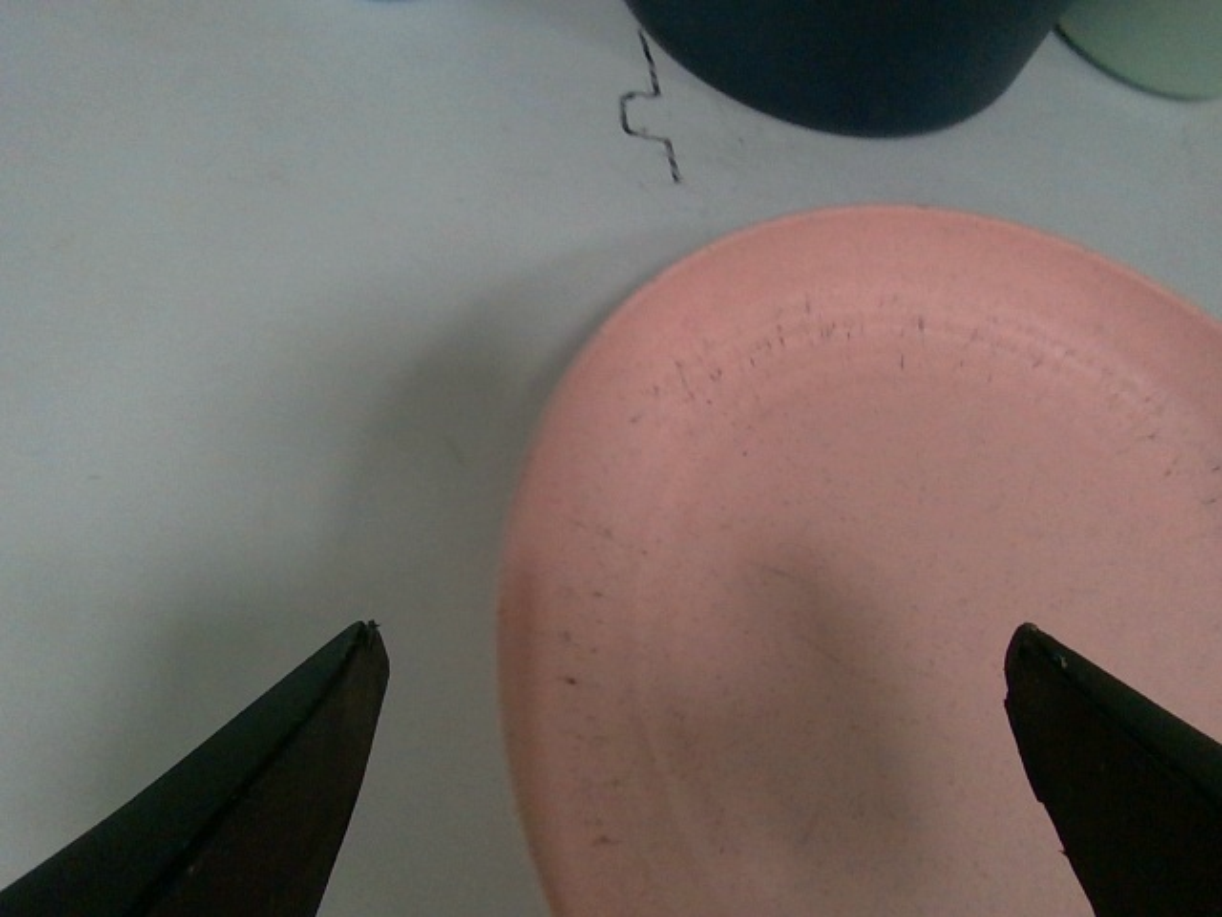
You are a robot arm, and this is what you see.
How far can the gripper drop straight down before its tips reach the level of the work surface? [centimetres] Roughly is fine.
Around 7 cm
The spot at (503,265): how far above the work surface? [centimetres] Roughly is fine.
Around 0 cm
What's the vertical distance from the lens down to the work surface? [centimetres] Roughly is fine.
Around 17 cm
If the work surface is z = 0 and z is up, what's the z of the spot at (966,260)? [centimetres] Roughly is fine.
Around 2 cm
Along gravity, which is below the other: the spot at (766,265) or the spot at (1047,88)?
The spot at (1047,88)
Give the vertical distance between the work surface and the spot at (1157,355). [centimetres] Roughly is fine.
Around 2 cm
